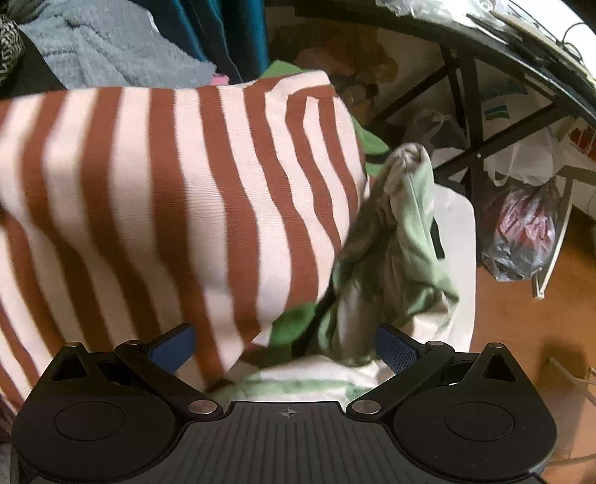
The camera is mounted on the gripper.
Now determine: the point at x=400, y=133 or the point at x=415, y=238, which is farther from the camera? point at x=400, y=133
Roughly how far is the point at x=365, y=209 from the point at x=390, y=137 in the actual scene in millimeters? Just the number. 845
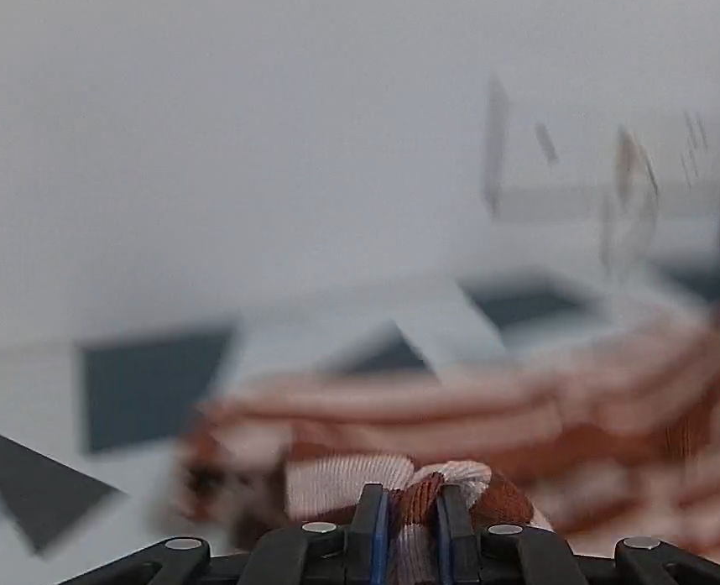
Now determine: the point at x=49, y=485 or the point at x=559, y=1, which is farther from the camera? point at x=559, y=1
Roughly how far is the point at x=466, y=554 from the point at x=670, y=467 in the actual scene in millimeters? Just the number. 211
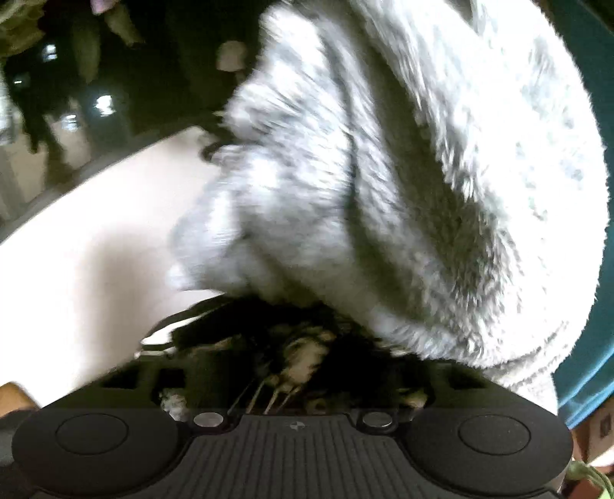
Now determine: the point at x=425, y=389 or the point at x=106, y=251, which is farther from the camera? point at x=106, y=251
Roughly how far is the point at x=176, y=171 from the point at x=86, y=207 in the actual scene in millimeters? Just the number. 448
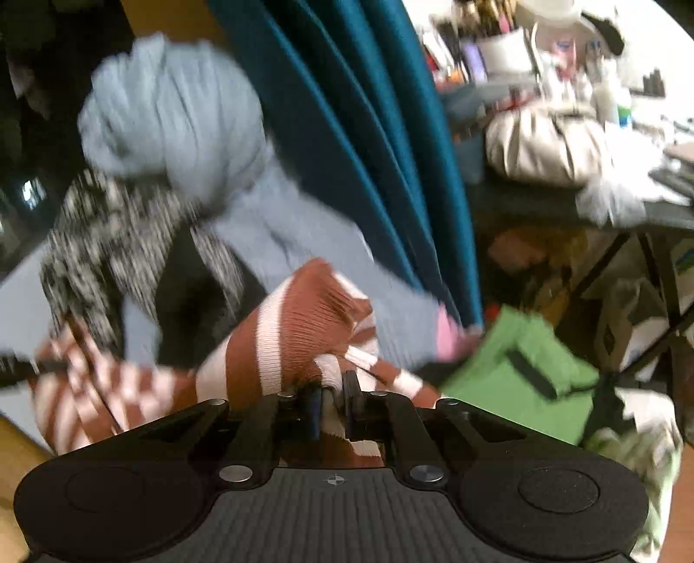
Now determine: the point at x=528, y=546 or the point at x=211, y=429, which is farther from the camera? point at x=211, y=429
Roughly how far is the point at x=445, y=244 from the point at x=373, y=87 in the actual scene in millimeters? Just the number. 229
